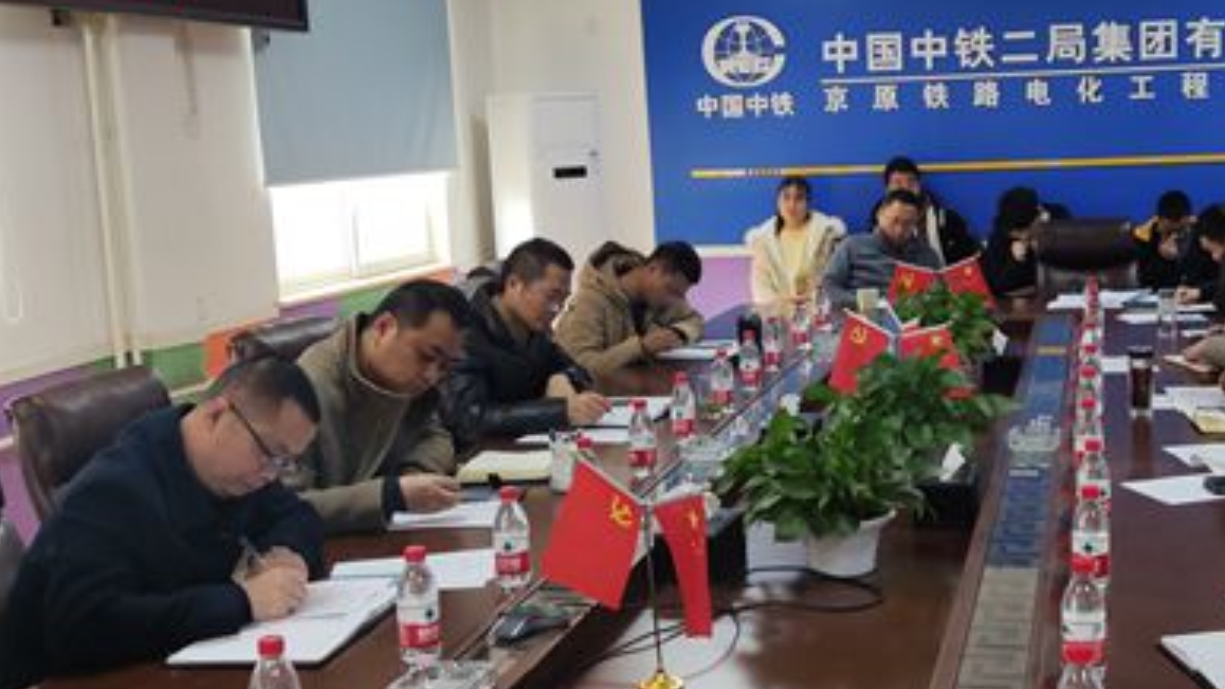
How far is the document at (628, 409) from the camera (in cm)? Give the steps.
Edge pixels: (601, 415), (670, 413)
Actual size ≈ 21.4 cm
Size in the image = √((670 − 601)² + (415 − 413)²) = 69 px
Focal length ≈ 1600 px
Depth = focal length × actual size ÷ size in the image = 1600 × 21.4 ÷ 69 = 496.2 cm
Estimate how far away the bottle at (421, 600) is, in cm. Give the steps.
Edge pixels: (413, 545), (421, 670)
Actual size ≈ 20.9 cm
Size in the image = √((421 − 413)² + (670 − 545)²) = 125 px
Depth = focal length × actual size ÷ size in the image = 1600 × 20.9 ÷ 125 = 267.5 cm
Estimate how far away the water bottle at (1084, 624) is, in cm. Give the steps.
Edge pixels: (1084, 572), (1084, 664)
Actual size ≈ 14.1 cm
Size in the image = 664 − 572 = 92 px
Depth = focal length × actual size ÷ size in the image = 1600 × 14.1 ÷ 92 = 245.2 cm
